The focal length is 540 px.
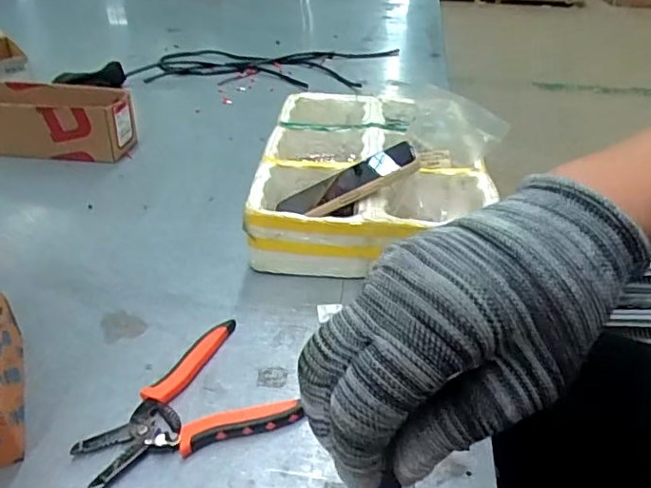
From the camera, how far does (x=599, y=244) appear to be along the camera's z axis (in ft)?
0.65

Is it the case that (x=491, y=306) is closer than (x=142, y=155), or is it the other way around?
(x=491, y=306)

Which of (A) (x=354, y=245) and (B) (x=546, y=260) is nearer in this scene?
(B) (x=546, y=260)

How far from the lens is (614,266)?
20.0 cm

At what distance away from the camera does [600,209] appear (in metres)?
0.20

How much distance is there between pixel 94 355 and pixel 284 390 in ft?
0.56

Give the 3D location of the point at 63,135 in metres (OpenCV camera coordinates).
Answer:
(-0.365, -0.151, 0.755)

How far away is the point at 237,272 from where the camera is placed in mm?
558

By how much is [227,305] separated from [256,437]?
15.3cm

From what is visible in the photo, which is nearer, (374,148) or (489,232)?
(489,232)

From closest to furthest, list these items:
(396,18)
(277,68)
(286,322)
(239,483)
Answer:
(239,483)
(286,322)
(277,68)
(396,18)

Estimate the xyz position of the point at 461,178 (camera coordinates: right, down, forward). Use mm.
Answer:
(151, -73, 605)

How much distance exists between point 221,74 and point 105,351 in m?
0.77

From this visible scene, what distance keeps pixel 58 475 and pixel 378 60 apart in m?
1.03

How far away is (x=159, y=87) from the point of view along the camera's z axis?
104.6 cm

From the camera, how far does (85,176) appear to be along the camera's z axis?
731 millimetres

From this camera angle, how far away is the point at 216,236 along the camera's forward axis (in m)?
0.62

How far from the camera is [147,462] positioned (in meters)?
0.38

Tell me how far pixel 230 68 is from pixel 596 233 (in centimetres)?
103.5

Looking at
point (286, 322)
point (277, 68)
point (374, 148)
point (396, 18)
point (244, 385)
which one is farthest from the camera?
point (396, 18)

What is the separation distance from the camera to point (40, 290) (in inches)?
21.23

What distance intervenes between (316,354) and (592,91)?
8.676ft

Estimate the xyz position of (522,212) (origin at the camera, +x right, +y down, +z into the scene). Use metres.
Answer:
(0.076, -0.012, 0.209)
